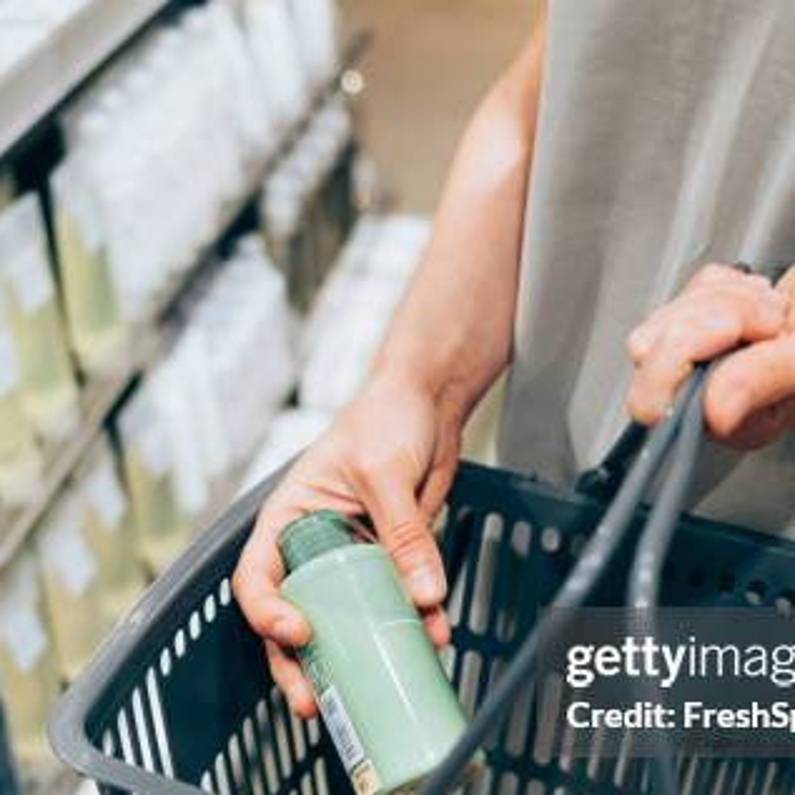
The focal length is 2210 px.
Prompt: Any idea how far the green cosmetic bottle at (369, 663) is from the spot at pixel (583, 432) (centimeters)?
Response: roughly 22.4 cm

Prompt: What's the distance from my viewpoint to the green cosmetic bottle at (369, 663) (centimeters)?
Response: Close to 93.7 cm.

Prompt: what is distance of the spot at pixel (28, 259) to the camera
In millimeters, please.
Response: Roughly 1525 mm from the viewpoint.

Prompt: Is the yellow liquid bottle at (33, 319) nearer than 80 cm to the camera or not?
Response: No.

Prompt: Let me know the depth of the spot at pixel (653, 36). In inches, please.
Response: I'd say 38.9 in.

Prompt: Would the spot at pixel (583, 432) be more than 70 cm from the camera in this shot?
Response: Yes.

